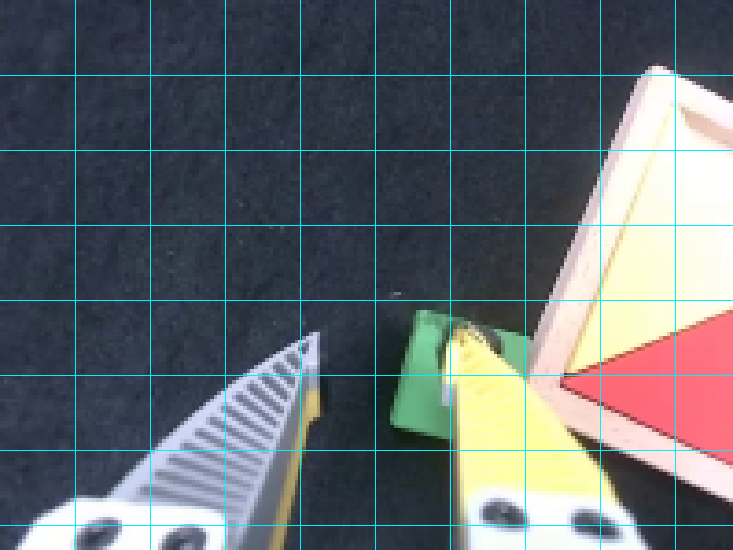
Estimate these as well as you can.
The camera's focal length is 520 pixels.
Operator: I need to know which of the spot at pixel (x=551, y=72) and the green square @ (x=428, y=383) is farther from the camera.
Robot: The spot at pixel (x=551, y=72)
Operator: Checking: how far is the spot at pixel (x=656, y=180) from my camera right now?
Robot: Around 173 millimetres
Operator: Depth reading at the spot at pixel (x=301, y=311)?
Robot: Around 160 millimetres
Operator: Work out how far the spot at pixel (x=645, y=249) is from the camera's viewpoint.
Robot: Around 169 millimetres
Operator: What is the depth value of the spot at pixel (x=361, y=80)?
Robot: Around 171 millimetres
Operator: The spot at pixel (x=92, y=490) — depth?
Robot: Around 148 millimetres
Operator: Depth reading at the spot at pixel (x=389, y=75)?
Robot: Around 172 millimetres
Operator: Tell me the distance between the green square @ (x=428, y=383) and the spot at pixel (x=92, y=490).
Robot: Around 100 millimetres
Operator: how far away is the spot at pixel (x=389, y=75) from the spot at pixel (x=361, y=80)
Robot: Around 10 millimetres
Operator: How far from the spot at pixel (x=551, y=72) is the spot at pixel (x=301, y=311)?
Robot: Around 116 millimetres
